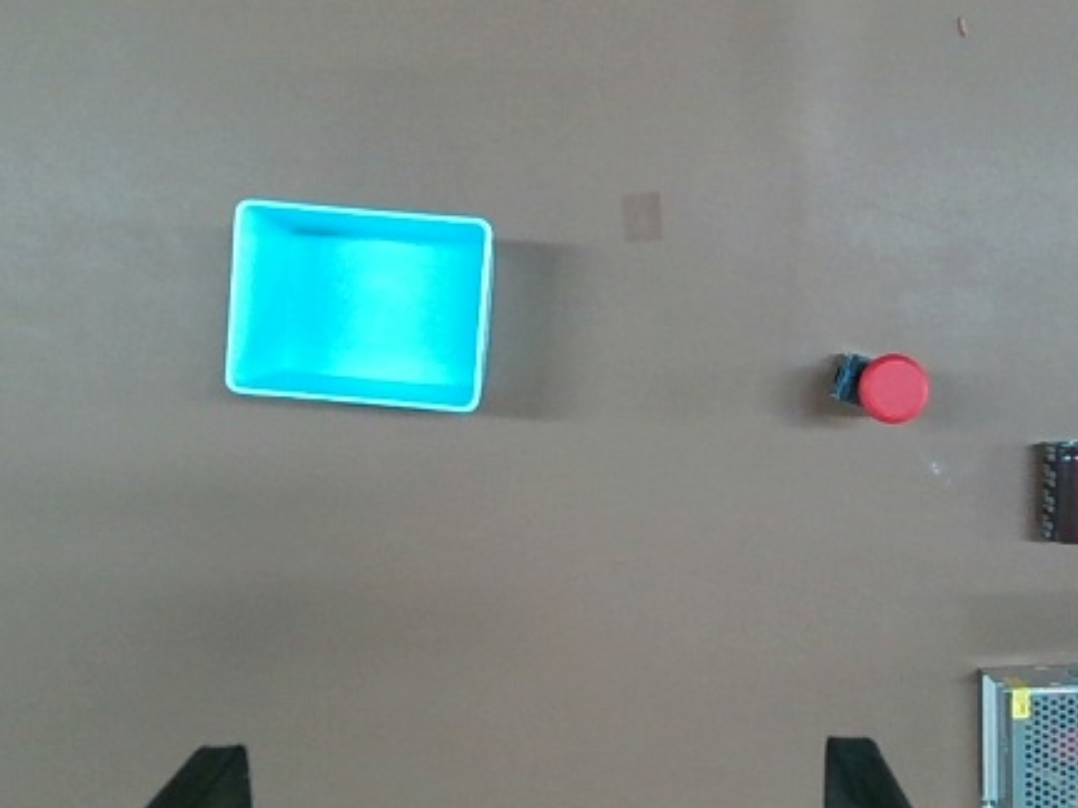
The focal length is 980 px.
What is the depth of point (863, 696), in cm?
62.4
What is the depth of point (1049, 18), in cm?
59.5
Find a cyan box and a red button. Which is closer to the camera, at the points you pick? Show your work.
Cyan box: at (359, 304), depth ≈ 60.9 cm
Red button: at (891, 390), depth ≈ 53.3 cm
Compare the depths: 53.3 < 60.9
Closer to the camera: red button
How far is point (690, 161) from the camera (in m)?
0.602
